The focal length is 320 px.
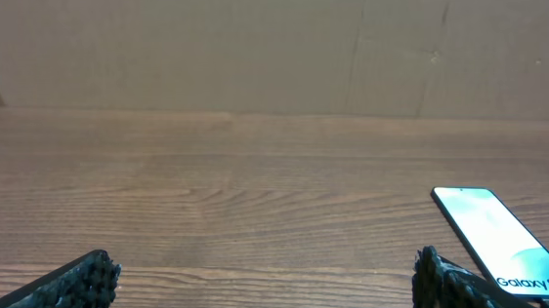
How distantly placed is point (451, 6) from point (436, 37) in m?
0.053

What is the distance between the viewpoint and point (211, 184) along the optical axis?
16.28 inches

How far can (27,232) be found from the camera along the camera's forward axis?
0.328 meters

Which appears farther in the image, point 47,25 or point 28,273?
point 47,25

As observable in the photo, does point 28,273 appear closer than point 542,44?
Yes

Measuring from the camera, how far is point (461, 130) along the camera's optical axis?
584 millimetres

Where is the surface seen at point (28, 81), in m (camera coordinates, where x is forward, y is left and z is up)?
(0.597, 0.473, 0.140)

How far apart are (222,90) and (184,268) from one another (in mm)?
389

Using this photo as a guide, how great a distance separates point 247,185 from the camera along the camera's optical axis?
16.29 inches

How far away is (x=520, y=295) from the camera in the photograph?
0.909 ft

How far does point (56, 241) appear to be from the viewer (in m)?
0.319

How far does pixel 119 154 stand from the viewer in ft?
1.555

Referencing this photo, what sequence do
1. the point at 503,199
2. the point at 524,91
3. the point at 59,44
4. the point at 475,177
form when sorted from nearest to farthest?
the point at 503,199, the point at 475,177, the point at 59,44, the point at 524,91

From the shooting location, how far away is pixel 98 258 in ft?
0.286

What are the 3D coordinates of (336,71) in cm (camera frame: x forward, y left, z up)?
(59.3, -11.5, 15.3)

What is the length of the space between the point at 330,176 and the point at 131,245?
0.855ft

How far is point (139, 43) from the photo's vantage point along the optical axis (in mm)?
565

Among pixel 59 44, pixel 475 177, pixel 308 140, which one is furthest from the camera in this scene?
pixel 59 44

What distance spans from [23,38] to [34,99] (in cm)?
11.8

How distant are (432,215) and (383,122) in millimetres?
265

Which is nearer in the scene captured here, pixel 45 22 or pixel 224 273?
pixel 224 273

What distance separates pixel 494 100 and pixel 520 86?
0.159 ft

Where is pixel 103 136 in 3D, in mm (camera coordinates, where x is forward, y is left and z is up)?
(519, 285, 28)
